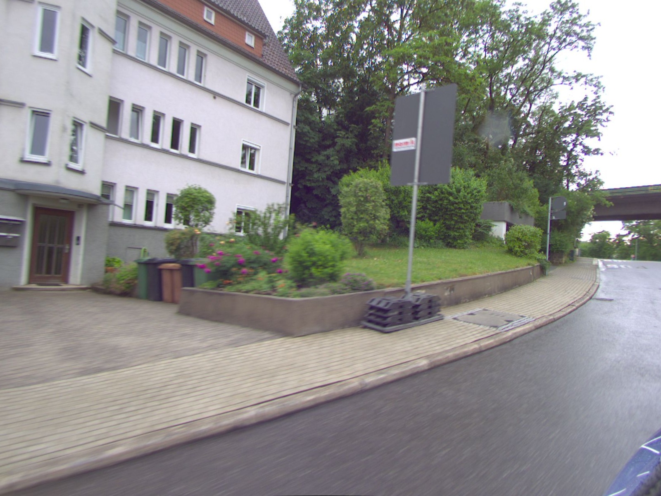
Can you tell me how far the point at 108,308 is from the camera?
8489 millimetres

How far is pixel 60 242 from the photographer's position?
12.3m

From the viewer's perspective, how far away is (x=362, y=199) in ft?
42.2

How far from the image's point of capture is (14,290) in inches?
425

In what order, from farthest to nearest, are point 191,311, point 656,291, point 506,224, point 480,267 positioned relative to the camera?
1. point 506,224
2. point 656,291
3. point 480,267
4. point 191,311

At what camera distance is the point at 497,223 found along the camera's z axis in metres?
19.6

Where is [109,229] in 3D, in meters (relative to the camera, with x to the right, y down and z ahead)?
(-7.83, -0.64, 14.44)

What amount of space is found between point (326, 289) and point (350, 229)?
630 centimetres

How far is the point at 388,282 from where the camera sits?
7.93 m

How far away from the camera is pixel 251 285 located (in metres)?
7.30

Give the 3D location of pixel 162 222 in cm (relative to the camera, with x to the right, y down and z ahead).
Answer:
(-656, -96, 1598)

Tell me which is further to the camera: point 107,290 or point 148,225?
point 148,225

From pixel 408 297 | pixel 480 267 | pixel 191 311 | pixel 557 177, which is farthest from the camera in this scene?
pixel 557 177

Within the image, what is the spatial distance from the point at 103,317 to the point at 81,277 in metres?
6.10

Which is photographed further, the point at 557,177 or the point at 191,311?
the point at 557,177

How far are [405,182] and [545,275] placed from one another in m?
11.6

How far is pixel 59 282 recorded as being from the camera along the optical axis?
1228 centimetres

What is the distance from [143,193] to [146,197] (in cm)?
24

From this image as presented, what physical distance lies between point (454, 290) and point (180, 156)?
1225 centimetres

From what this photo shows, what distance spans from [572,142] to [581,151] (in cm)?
121

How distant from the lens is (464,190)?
1663cm

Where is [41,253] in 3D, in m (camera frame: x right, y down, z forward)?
(-8.48, 0.16, 11.96)

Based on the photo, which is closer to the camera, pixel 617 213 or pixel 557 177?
pixel 557 177
